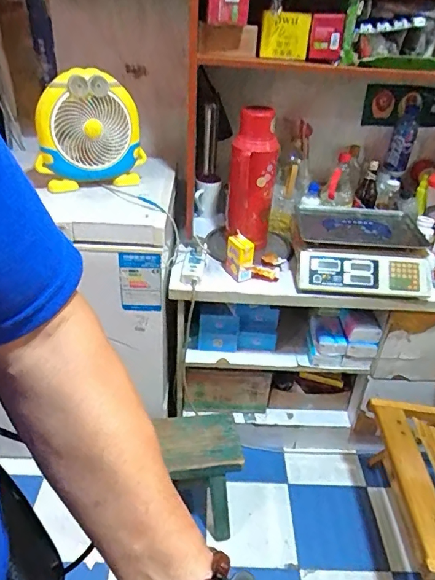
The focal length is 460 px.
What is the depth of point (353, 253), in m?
1.19
